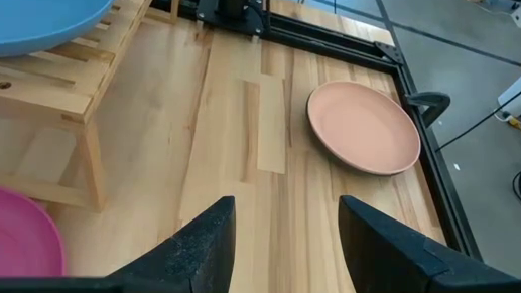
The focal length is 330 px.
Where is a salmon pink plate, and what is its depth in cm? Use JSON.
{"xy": [364, 128], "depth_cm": 57.6}
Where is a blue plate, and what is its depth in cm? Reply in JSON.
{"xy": [14, 10], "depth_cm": 26.0}
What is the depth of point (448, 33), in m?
3.025
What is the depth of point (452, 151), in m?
2.031
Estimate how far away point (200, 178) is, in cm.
42.2
